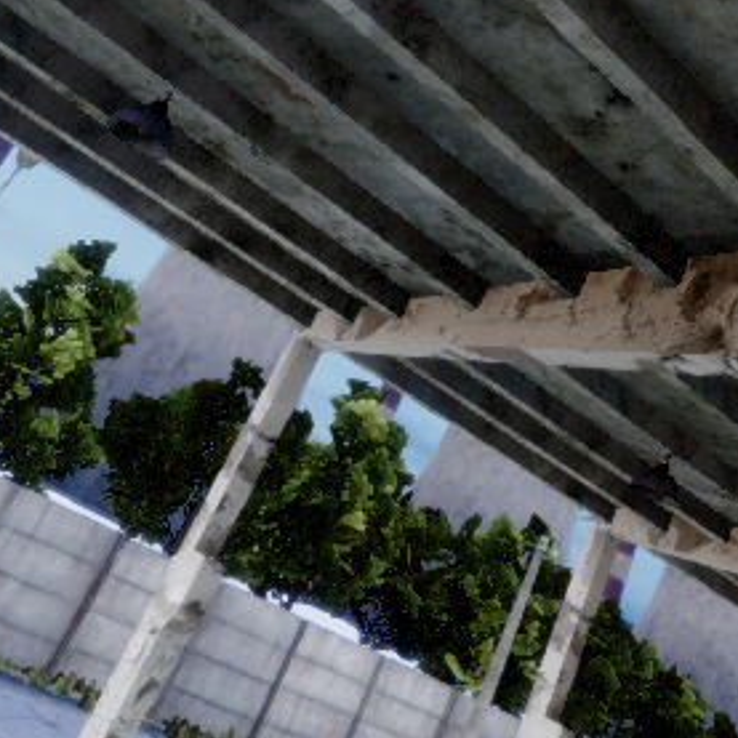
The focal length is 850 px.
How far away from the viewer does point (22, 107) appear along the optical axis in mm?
8030

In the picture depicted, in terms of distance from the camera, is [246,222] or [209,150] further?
[246,222]

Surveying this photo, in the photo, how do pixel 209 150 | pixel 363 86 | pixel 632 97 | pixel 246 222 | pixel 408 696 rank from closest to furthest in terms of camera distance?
1. pixel 632 97
2. pixel 363 86
3. pixel 209 150
4. pixel 246 222
5. pixel 408 696

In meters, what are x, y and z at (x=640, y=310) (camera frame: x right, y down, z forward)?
(2.03, -0.47, 6.28)

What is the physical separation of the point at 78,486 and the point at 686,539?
7798 cm

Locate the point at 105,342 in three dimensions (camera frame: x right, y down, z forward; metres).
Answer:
(-7.74, -0.99, 25.69)

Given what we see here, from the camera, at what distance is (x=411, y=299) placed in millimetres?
9111

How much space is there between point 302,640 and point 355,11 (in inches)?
925

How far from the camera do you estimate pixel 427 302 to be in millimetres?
8813

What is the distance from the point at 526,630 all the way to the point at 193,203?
91.6 ft

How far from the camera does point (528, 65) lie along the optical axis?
194 inches

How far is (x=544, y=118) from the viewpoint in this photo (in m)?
5.37

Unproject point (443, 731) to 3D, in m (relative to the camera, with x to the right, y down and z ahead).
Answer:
(2.40, 10.90, 28.66)

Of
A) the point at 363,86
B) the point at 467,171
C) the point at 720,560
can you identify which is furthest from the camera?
the point at 720,560

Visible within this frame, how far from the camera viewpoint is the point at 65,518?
73.9 ft

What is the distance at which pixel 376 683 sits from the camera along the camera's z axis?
90.1 feet

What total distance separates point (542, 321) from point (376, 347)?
2.71 metres

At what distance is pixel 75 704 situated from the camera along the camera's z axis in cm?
2227

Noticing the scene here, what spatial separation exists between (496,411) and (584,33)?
7283 millimetres

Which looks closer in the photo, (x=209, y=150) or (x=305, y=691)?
(x=209, y=150)

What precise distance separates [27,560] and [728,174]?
21.0 m

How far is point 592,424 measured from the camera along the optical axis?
34.6ft

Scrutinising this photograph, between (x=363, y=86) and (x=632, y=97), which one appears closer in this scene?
(x=632, y=97)
